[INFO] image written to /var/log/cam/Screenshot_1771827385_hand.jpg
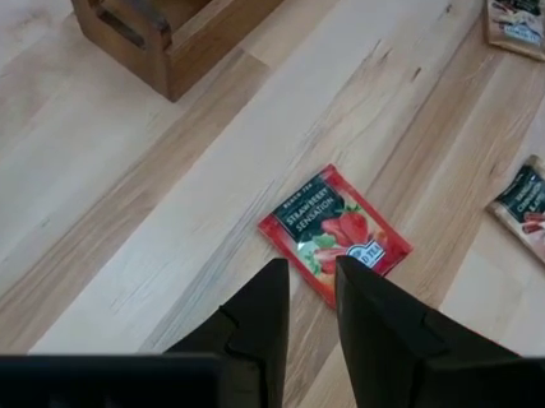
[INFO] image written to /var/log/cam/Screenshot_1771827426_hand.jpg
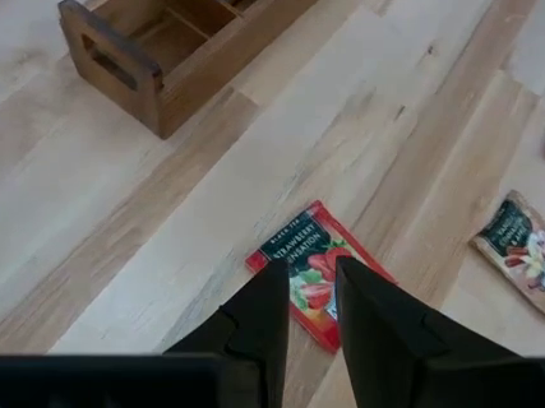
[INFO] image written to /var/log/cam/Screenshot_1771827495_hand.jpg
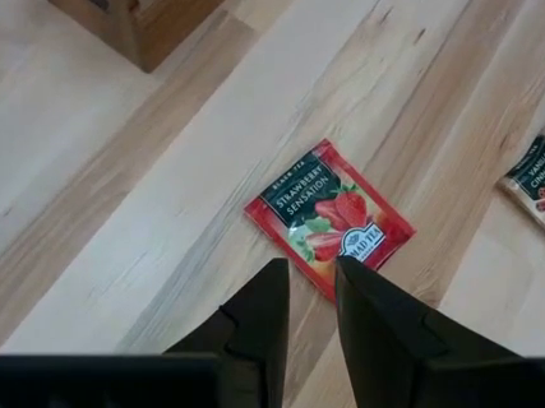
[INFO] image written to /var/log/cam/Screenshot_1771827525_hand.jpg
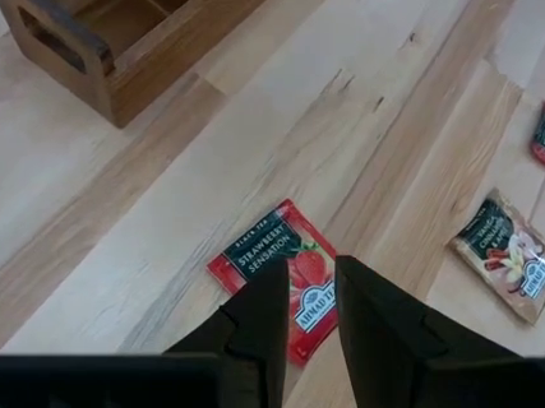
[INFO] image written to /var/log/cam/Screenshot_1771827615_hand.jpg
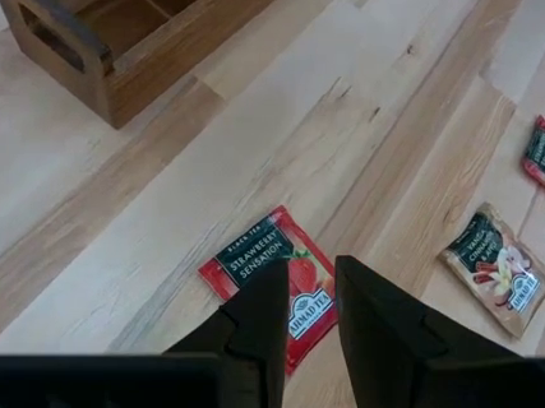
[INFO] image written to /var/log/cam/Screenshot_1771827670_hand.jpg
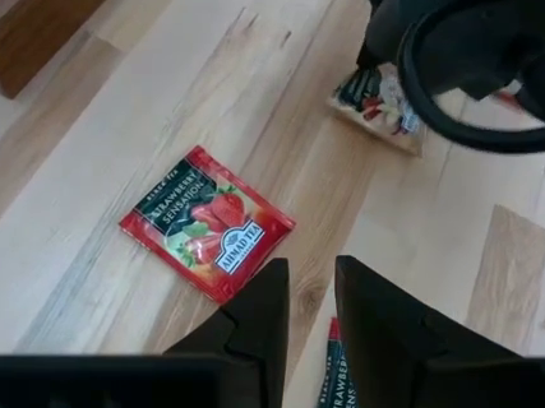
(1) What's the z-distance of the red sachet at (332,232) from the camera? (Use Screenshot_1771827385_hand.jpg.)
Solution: 25.4cm
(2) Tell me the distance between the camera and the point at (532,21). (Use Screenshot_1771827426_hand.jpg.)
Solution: 39.5cm
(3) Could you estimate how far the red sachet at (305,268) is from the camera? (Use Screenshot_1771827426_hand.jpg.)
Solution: 25.7cm
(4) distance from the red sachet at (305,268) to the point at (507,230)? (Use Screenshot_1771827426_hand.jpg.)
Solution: 15.5cm
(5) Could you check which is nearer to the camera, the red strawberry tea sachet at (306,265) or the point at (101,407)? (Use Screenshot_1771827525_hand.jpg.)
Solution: the point at (101,407)
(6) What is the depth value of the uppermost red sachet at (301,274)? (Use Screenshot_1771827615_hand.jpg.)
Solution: 24.4cm
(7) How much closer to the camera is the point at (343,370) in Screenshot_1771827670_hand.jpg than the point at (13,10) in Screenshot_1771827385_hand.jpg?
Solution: 4.8cm
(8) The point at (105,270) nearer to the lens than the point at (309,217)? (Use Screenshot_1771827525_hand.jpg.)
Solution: yes
